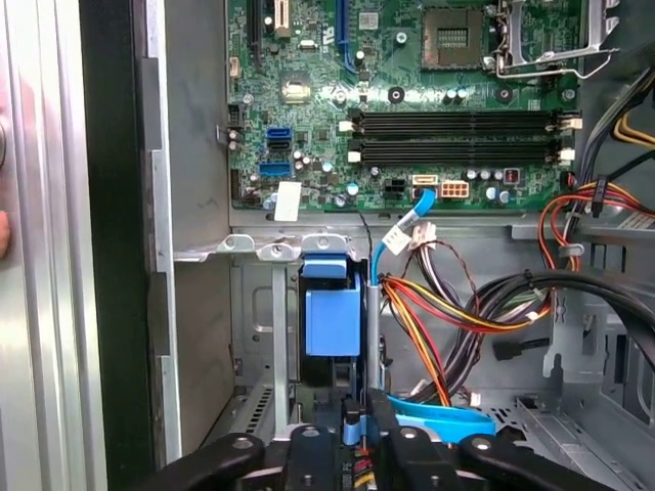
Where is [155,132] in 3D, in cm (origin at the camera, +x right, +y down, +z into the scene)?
(-6.2, -4.2, 14.4)

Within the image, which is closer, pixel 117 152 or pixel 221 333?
pixel 117 152

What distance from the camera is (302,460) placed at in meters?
0.096

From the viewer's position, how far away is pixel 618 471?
23.0 centimetres

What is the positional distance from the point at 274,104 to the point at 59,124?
0.578ft

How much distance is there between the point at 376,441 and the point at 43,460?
361 millimetres

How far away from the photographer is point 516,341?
308mm

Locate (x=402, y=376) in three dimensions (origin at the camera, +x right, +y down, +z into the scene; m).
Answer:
(0.059, 0.099, 0.317)

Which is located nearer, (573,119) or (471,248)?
(573,119)

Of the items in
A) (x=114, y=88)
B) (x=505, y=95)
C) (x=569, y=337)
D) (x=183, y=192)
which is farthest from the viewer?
(x=505, y=95)

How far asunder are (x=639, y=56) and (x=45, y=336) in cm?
47.5

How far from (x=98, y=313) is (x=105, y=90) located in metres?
0.079

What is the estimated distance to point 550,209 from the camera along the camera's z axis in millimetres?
281

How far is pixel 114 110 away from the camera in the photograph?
13.8cm

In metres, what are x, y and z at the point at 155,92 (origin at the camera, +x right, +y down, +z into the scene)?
(-0.061, -0.056, 0.143)

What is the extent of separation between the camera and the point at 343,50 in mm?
281

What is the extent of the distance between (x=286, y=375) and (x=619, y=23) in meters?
0.285

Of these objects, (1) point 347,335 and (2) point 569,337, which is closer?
(1) point 347,335

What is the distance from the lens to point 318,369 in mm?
164

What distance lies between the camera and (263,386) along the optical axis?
0.308 metres

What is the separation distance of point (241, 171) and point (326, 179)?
0.205 feet

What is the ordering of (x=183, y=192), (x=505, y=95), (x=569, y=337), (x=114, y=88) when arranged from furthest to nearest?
(x=505, y=95) → (x=569, y=337) → (x=183, y=192) → (x=114, y=88)

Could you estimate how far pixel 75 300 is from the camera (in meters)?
0.329
